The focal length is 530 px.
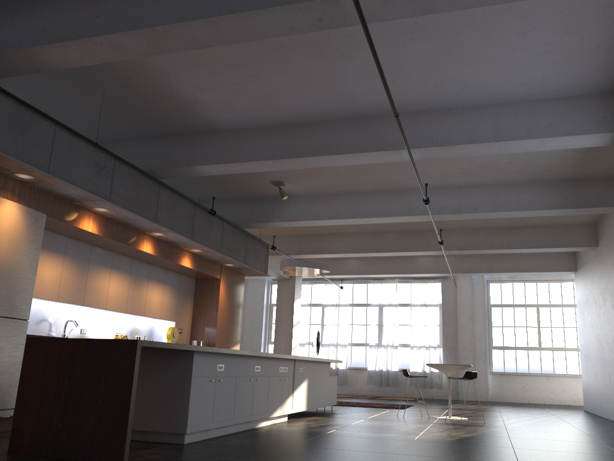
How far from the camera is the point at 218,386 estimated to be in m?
5.91

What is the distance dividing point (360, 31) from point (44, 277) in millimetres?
5079

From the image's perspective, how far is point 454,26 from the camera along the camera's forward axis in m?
5.03

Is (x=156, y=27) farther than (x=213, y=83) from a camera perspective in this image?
No

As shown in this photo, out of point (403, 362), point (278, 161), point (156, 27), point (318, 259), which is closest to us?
point (156, 27)

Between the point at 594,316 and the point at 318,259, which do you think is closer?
the point at 594,316

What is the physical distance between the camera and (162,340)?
9856mm

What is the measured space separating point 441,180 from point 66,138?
5.77m

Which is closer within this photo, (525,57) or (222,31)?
(222,31)

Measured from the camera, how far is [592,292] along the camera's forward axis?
11.8 metres

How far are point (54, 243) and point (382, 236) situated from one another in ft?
23.9

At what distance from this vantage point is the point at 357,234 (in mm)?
12677

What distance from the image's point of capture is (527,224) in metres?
11.4

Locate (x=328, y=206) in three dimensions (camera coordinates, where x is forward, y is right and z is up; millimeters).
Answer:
(9900, -25, 658)

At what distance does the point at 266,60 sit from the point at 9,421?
4816mm

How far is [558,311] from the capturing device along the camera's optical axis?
16.5 meters

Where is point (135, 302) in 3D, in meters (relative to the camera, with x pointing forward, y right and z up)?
(8.75, -3.20, -1.00)

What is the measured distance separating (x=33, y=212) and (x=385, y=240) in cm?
792

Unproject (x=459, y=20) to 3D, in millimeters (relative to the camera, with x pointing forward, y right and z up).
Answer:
(4931, 1200, 2060)

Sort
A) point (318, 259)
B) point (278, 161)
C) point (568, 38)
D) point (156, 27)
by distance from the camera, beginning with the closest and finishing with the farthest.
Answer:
point (156, 27), point (568, 38), point (278, 161), point (318, 259)

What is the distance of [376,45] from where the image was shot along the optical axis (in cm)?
536

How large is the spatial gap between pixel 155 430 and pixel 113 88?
3975 millimetres

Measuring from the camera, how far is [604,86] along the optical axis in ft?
19.6
